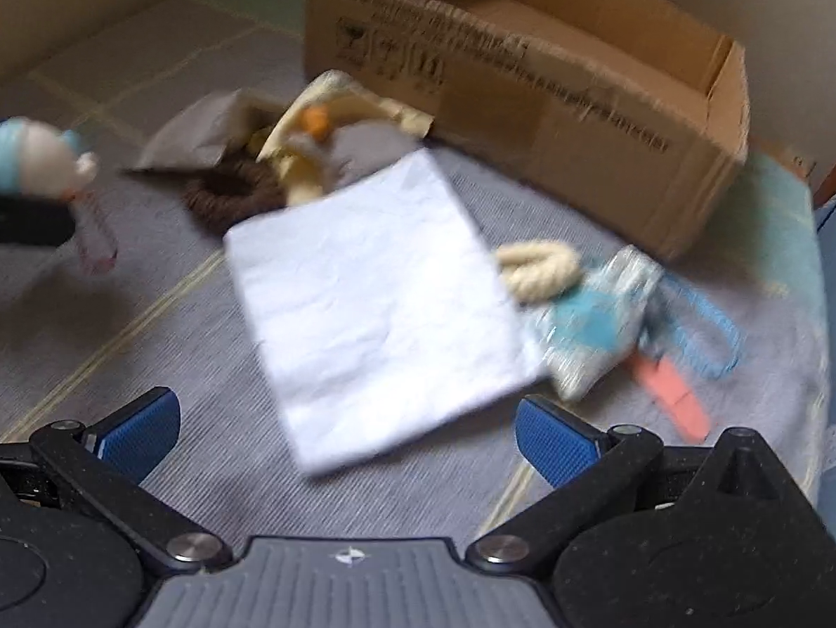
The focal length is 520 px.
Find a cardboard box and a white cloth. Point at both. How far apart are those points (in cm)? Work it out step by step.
Cardboard box: at (552, 69), depth ≈ 21.7 cm
White cloth: at (381, 314), depth ≈ 19.6 cm
Offset across the image ≈ 13.8 cm
Depth offset = 21.7 - 19.6 = 2.1 cm
Straight-line distance = sqrt(offset across the image^2 + depth offset^2) = sqrt(13.8^2 + 2.1^2) = 14.0 cm
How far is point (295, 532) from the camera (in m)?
0.157
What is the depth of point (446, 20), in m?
0.234
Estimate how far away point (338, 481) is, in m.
0.170
